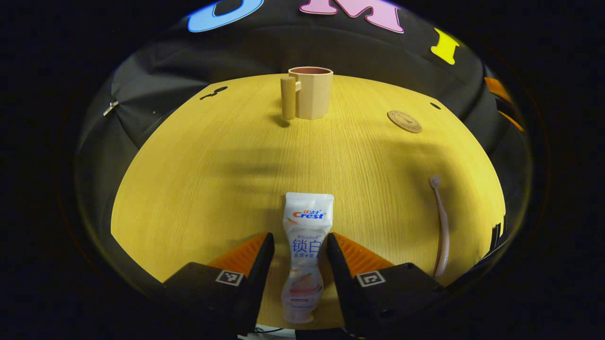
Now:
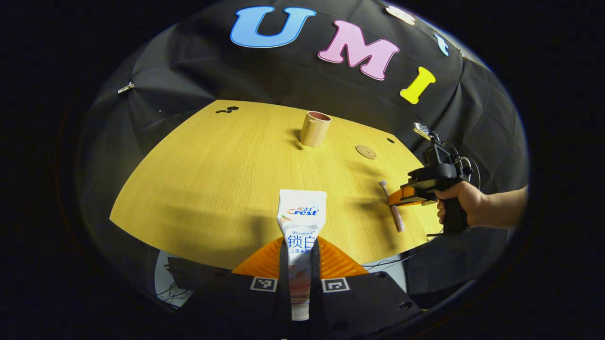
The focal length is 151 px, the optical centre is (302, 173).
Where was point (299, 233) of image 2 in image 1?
moved
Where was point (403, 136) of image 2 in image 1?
[449, 101]
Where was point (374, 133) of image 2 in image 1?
[413, 96]
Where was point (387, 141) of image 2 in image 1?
[431, 107]
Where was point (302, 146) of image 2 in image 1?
[290, 120]
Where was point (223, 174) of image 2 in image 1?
[175, 183]
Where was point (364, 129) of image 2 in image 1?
[399, 91]
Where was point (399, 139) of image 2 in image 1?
[445, 104]
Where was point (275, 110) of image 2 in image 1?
[272, 80]
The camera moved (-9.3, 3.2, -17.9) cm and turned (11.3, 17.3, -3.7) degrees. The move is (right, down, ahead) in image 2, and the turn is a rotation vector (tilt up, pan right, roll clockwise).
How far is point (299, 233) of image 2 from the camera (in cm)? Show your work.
In image 1: it moved, so can't triangulate
Depth: about 12.2 cm
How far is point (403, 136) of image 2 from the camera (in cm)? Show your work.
In image 1: (449, 101)
Lens distortion: too large to triangulate
Depth: about 81.0 cm
